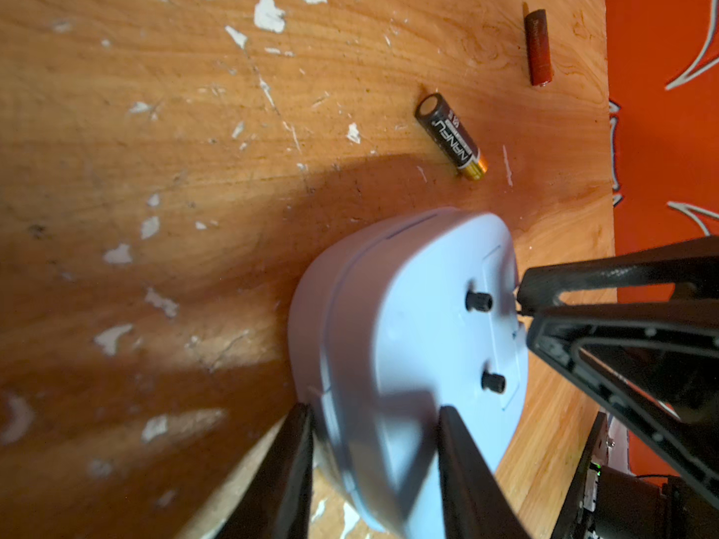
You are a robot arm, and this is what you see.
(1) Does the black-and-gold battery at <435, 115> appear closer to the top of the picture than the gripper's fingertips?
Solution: yes
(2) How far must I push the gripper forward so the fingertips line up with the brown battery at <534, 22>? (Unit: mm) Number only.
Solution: 223
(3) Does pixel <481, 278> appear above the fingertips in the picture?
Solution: yes
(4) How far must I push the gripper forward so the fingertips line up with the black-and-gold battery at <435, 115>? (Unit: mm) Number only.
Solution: 89
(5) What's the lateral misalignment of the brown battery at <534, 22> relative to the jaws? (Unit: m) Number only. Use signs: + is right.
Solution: 0.111
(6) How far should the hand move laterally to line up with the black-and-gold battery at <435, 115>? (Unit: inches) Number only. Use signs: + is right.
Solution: 0.9
